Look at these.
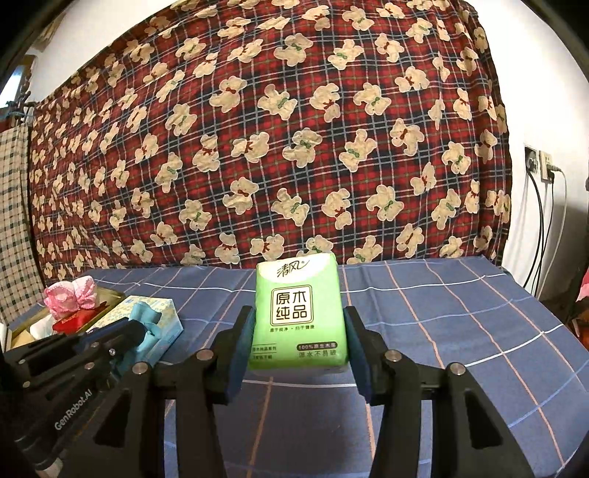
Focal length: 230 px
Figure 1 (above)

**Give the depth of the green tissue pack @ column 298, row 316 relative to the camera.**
I'd estimate 10.8 centimeters.

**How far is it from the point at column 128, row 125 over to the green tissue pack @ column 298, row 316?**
Straight line: 56.9 centimeters.

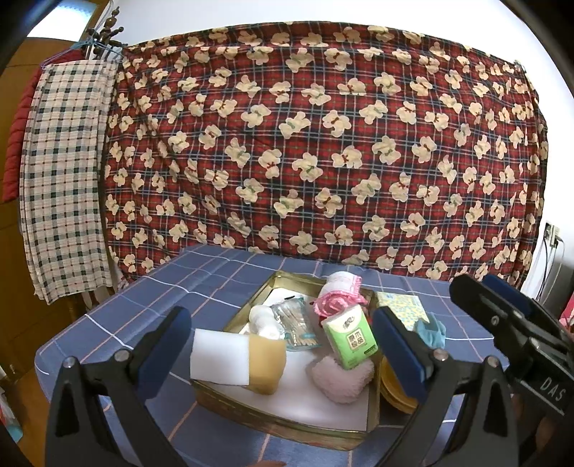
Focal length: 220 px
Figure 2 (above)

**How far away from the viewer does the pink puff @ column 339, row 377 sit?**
Looks like 21.4 centimeters.

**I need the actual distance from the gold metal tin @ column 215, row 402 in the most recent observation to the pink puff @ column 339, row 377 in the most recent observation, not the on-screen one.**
I get 13.9 centimeters.

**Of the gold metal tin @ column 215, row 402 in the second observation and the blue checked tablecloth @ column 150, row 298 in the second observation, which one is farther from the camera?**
the blue checked tablecloth

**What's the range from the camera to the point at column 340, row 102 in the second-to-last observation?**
34.6 centimeters or so.

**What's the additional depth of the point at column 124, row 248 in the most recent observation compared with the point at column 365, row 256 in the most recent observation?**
The point at column 124, row 248 in the most recent observation is farther by 14.0 centimeters.

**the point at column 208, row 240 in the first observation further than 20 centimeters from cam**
Yes.

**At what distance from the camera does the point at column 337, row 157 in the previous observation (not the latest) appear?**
About 39.2 centimeters.

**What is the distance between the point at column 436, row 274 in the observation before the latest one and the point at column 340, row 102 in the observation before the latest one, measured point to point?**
It's about 36.9 centimeters.

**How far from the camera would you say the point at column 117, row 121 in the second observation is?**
The point at column 117, row 121 in the second observation sits about 57.7 centimeters away.

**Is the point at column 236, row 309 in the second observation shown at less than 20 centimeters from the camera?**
No.

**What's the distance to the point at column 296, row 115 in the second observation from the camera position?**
I'd say 48.6 centimeters.

